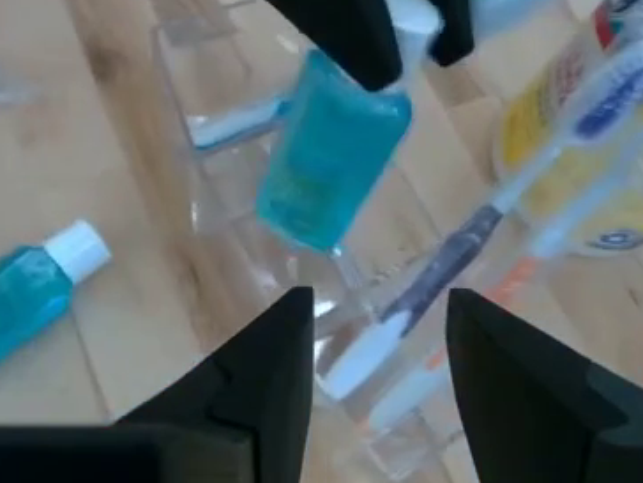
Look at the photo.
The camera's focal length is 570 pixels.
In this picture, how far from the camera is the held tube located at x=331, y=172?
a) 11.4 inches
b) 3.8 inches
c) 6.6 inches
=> c) 6.6 inches
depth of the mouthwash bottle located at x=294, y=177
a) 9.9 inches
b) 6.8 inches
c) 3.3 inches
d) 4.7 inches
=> b) 6.8 inches
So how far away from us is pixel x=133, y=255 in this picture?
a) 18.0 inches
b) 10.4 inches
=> b) 10.4 inches
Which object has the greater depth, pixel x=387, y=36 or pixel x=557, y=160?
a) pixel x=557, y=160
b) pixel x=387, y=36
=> a) pixel x=557, y=160
